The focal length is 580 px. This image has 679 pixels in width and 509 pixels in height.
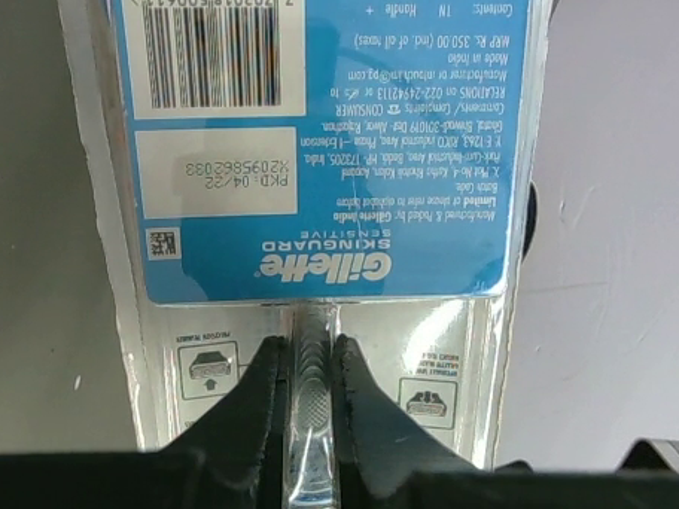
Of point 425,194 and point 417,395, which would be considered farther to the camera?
point 417,395

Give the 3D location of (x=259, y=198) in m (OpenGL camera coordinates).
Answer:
(-0.016, 0.011, -0.118)

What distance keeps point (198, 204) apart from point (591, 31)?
79.6 cm

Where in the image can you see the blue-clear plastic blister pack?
(308, 112)

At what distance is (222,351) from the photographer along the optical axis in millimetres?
143

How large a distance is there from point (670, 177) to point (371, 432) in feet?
2.512

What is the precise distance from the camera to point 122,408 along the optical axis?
322 millimetres

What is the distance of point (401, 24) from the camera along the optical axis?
0.370 feet

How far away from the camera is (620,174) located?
74.9cm

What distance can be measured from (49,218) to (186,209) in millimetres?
136

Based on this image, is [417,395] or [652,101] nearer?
[417,395]

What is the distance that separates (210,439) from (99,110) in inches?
2.70

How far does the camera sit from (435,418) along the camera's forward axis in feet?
0.525

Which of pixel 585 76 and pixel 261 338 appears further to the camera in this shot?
pixel 585 76

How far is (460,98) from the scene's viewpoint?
0.118 meters

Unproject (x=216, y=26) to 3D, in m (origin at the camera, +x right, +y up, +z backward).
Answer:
(-0.023, 0.042, -0.107)

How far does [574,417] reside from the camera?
74.8cm

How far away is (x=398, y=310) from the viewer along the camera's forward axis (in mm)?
147
